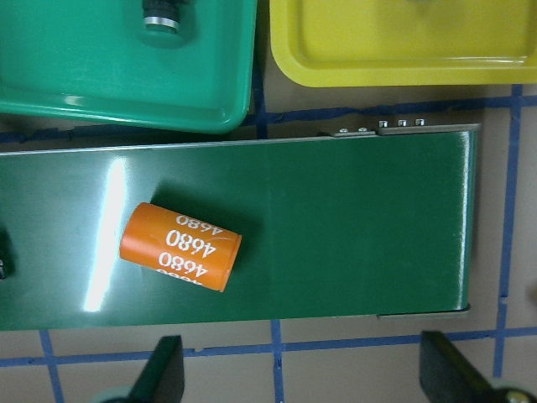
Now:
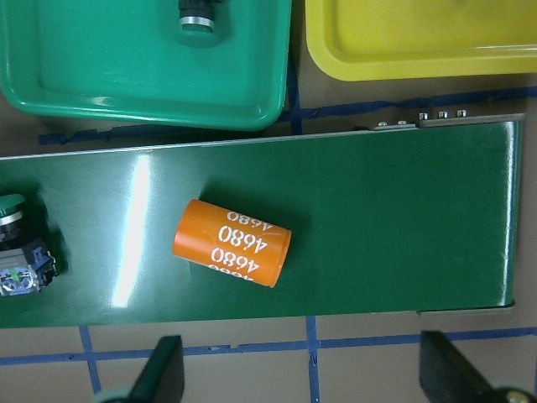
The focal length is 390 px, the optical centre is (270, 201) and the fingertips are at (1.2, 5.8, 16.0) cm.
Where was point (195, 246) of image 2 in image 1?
[142, 250]
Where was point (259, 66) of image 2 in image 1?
[225, 69]
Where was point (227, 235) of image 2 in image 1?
[175, 239]
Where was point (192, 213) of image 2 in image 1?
[140, 217]
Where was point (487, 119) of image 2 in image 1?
[443, 128]
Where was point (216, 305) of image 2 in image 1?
[169, 309]
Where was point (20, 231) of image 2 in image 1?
out of view
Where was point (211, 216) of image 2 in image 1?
[160, 219]
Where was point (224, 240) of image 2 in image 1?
[172, 244]
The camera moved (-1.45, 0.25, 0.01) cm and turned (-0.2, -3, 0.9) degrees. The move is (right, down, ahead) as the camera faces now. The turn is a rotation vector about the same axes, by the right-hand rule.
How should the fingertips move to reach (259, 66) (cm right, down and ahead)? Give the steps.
In image 1: (225, 69)
Lens distortion: small
Without the rotation = (225, 69) rotated by (0.2, 3, -0.9) degrees = (243, 69)
Parallax in x = 243 - 259 = -16 px
Pixels from centre = 243 - 270 = -27 px
Depth = (focal length * move right - pixels from centre * move ahead) / parallax = (390 * (-1.45) - (-27) * 0.01) / (-16) = (-565.5 - (-0.27)) / (-16) = -565.23 / (-16) = 35.3 cm
Right of the camera = (x - centre x) * depth / focal length = (259 - 270) * 35.3 / 390 = -1.0 cm
Down from the camera = (y - centre y) * depth / focal length = (66 - 201) * 35.3 / 390 = -12.2 cm
Offset = (right, down, depth) - fingertips = (-1.0, -12.2, 35.3) - (1.2, 5.8, 16.0) = (-2.2, -18.0, 19.3) cm
Would the fingertips close on that exact spot? no
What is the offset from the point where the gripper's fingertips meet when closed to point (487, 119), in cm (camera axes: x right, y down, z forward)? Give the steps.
In image 1: (443, 128)
Lens distortion: small
Without the rotation = (443, 128) rotated by (0.2, 3, -0.9) degrees = (467, 122)
Parallax in x = 467 - 487 = -20 px
Pixels from centre = 467 - 270 = 197 px
Depth = (focal length * move right - pixels from centre * move ahead) / parallax = (390 * (-1.45) - 197 * 0.01) / (-20) = (-565.5 - 1.97) / (-20) = -567.47 / (-20) = 28.4 cm
Right of the camera = (x - centre x) * depth / focal length = (487 - 270) * 28.4 / 390 = 15.8 cm
Down from the camera = (y - centre y) * depth / focal length = (119 - 201) * 28.4 / 390 = -6.0 cm
Offset = (right, down, depth) - fingertips = (15.8, -6.0, 28.4) - (1.2, 5.8, 16.0) = (14.6, -11.8, 12.4) cm
Would the fingertips close on that exact spot? no
